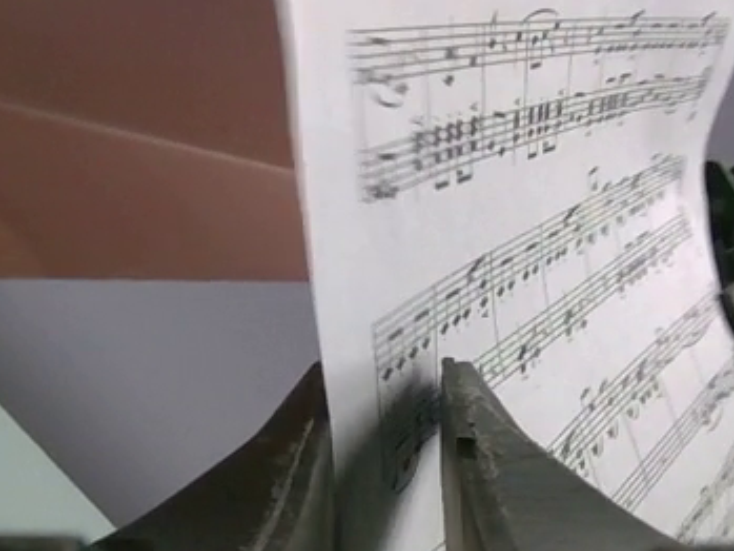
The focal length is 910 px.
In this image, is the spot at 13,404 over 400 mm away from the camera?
Yes
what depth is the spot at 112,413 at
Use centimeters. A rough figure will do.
83 cm
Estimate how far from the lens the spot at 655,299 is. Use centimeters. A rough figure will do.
22 cm
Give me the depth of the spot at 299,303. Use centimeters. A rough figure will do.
78 cm
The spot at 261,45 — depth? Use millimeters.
173 mm
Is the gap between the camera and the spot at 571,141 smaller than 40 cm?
Yes
